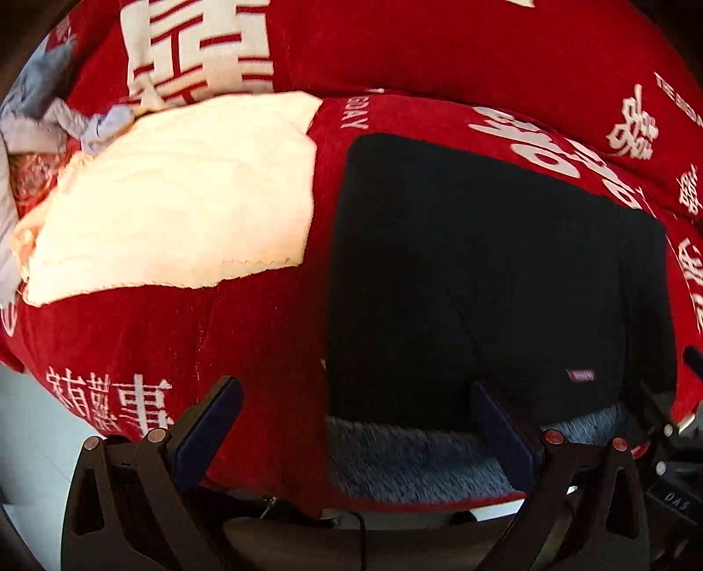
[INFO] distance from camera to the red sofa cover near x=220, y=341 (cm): 18.2
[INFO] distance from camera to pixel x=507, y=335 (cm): 11.0
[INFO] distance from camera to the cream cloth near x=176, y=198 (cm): 22.8
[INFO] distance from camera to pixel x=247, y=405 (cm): 16.7
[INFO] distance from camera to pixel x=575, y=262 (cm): 11.9
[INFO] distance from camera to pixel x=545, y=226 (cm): 12.9
